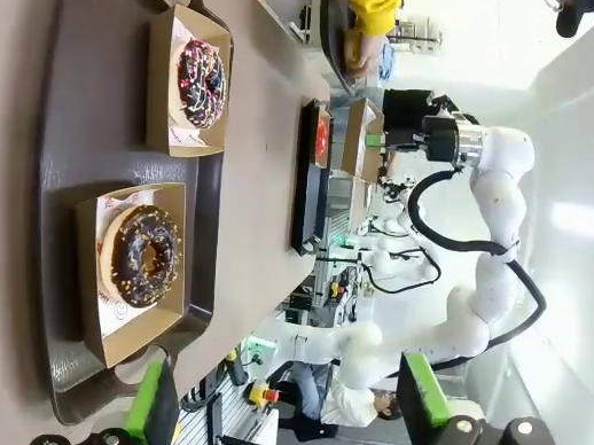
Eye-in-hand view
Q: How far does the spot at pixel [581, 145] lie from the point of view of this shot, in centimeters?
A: Looks like 284.4 centimeters.
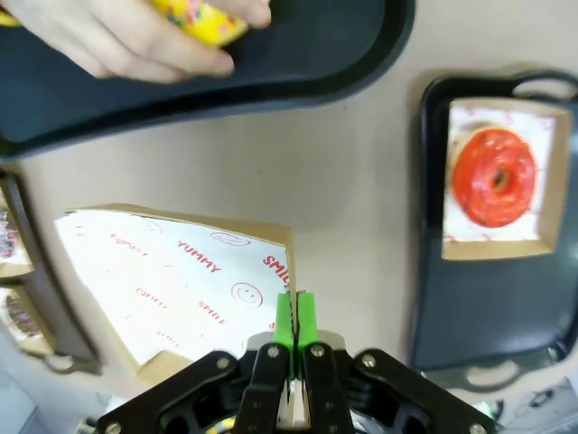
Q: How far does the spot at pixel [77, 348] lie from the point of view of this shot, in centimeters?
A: Looks like 47.6 centimeters.
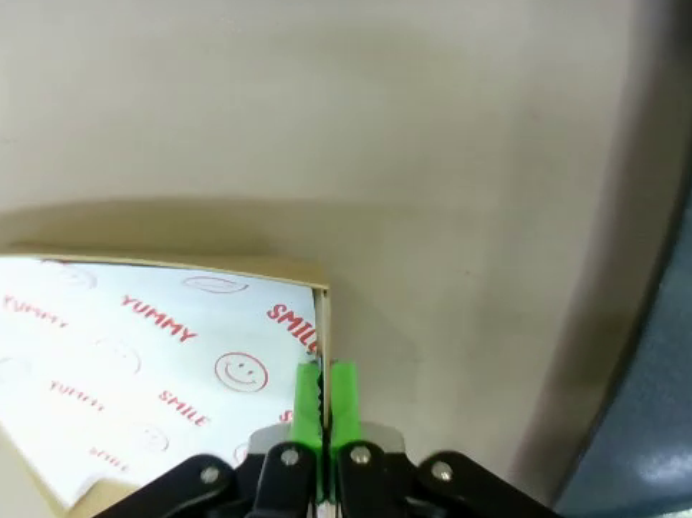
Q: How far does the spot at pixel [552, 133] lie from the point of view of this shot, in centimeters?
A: Looks like 13.3 centimeters.
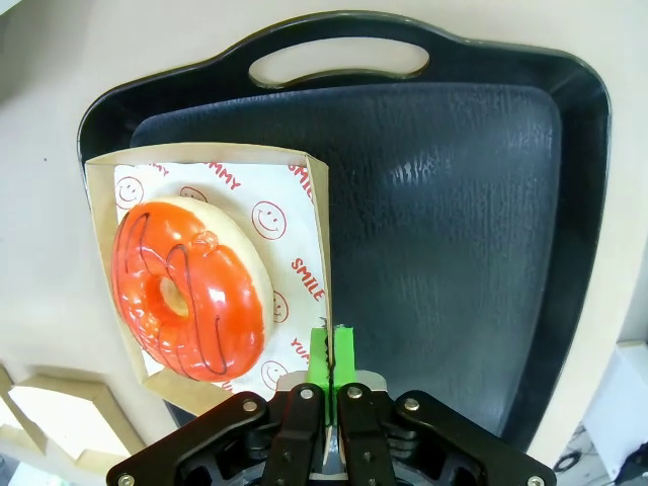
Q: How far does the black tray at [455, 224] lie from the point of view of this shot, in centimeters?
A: Looks like 19.8 centimeters.
